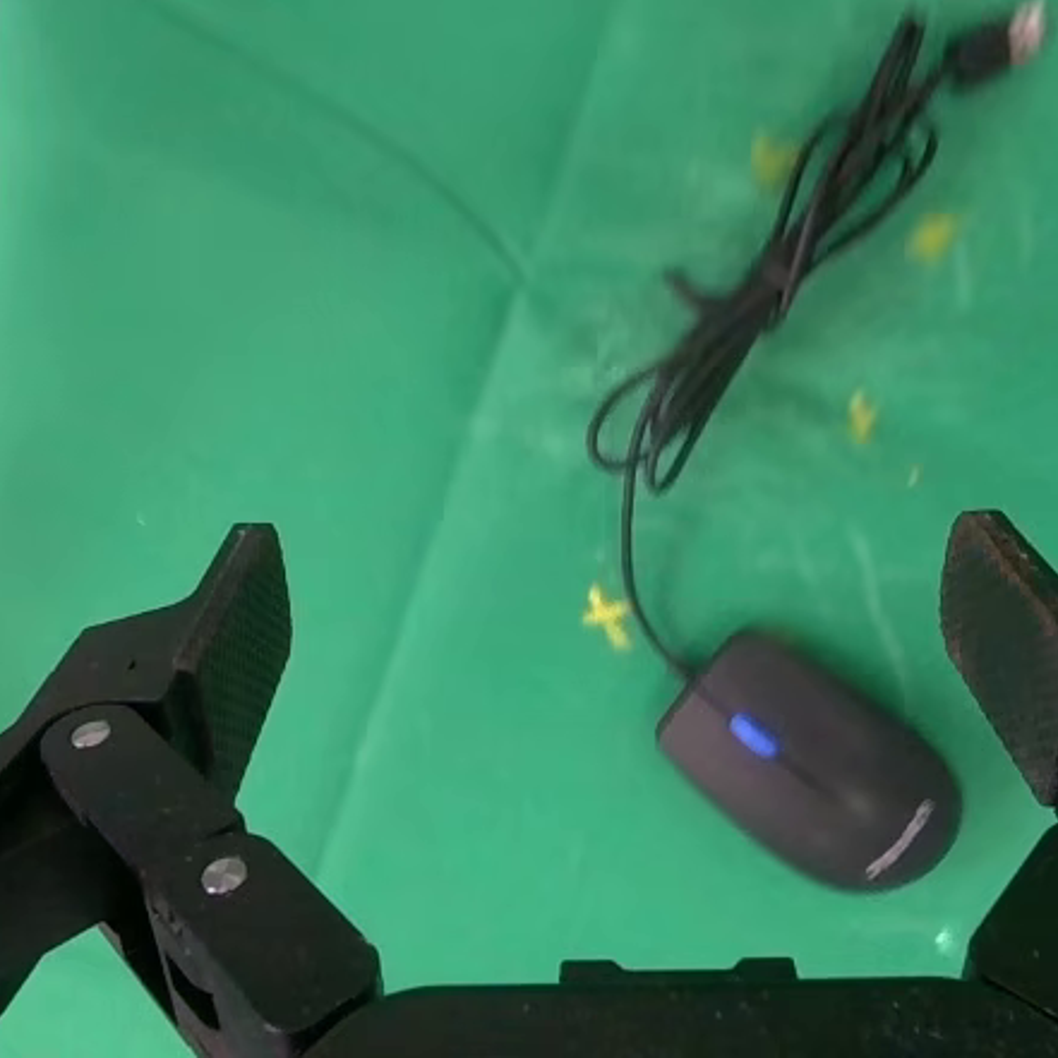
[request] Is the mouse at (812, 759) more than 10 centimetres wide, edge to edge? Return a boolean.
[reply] false
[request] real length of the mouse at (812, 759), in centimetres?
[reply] approx. 10.1 centimetres
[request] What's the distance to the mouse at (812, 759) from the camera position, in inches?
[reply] approx. 12.6 inches
